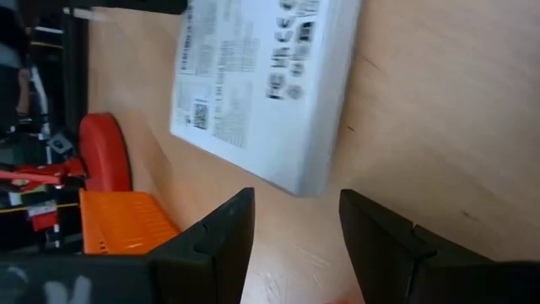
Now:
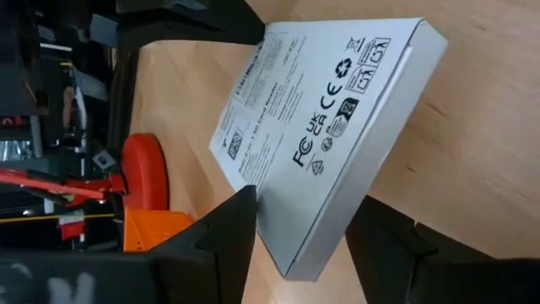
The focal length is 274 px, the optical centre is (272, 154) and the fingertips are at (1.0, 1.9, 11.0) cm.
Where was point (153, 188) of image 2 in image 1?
[113, 170]
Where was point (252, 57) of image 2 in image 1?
[185, 29]
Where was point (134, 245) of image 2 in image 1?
[95, 231]
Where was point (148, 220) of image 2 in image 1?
[109, 203]
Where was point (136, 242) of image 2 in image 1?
[97, 228]
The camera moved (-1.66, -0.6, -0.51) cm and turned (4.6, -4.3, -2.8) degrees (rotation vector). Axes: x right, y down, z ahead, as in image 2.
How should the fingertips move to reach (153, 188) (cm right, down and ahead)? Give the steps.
Match in image 1: (113, 170)
Lens distortion: small
Without the rotation = (113, 170) rotated by (-4.6, 4.3, 2.8) degrees = (137, 184)
Shift in x = 137 - 153 = -16 px
Pixels from centre = 137 - 272 = -135 px
Depth = (focal length · move right - pixels from centre · move ahead) / shift = (274 · (-1.66) - (-135) · (-0.51)) / (-16) = (-454.84 - 68.85) / (-16) = -523.69 / (-16) = 32.7 cm
Right of the camera ≈ -14.4 cm
Down from the camera ≈ 4.1 cm
From the fingertips = (right, down, depth) - fingertips = (-14.4, 4.1, 32.7) - (1.0, 1.9, 11.0) = (-15.4, 2.2, 21.7) cm
Between the fingers? no
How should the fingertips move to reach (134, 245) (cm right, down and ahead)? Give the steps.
Match in image 1: (95, 231)
Lens distortion: small
Without the rotation = (95, 231) rotated by (-4.6, 4.3, 2.8) degrees = (115, 243)
Shift in x = 115 - 134 = -19 px
Pixels from centre = 115 - 272 = -157 px
Depth = (focal length · move right - pixels from centre · move ahead) / shift = (274 · (-1.66) - (-157) · (-0.51)) / (-19) = (-454.84 - 80.07) / (-19) = -534.91 / (-19) = 28.2 cm
Right of the camera = (x - centre x) · depth / focal length = (134 - 272) · 28.2 / 274 = -14.2 cm
Down from the camera = (y - centre y) · depth / focal length = (245 - 154) · 28.2 / 274 = 9.4 cm
From the fingertips = (right, down, depth) - fingertips = (-14.2, 9.4, 28.2) - (1.0, 1.9, 11.0) = (-15.2, 7.5, 17.2) cm
Between the fingers? no
